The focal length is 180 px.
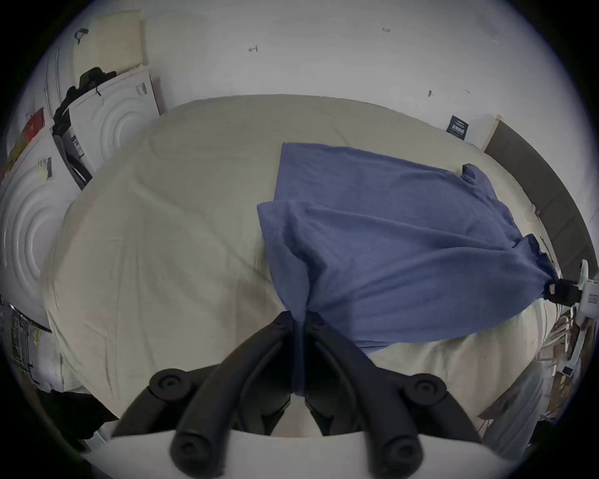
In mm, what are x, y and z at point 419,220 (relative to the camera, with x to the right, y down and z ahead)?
(179, -30, 225)

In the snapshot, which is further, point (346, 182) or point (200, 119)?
point (200, 119)

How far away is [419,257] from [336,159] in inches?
8.06

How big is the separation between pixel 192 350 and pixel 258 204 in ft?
0.587

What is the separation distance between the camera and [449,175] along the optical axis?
0.929ft

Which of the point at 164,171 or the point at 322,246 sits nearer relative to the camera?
the point at 322,246

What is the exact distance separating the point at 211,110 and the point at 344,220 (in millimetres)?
677

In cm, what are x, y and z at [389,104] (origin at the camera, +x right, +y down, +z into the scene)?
(49.9, -75.3, 70.9)

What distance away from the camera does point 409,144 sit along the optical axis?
379 millimetres

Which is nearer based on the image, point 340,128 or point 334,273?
point 334,273

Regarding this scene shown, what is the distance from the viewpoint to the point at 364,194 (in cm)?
23.8

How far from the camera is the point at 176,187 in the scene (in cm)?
23.5

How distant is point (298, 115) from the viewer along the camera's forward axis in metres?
0.425

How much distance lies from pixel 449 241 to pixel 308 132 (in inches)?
13.67

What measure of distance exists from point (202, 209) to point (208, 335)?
0.156 meters

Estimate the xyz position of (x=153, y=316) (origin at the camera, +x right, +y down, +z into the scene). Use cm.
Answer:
(-15.7, 8.2, 13.4)

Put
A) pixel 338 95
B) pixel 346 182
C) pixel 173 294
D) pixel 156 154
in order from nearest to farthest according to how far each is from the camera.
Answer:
pixel 173 294
pixel 346 182
pixel 156 154
pixel 338 95

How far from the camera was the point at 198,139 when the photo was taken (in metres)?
0.334

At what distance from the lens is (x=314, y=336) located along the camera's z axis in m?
0.078

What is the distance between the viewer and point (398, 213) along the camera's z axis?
0.227 metres

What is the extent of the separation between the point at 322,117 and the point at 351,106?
0.302 m

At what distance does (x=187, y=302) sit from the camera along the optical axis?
5.80 inches

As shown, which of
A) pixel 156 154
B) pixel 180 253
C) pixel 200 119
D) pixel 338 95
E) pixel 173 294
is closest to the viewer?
pixel 173 294
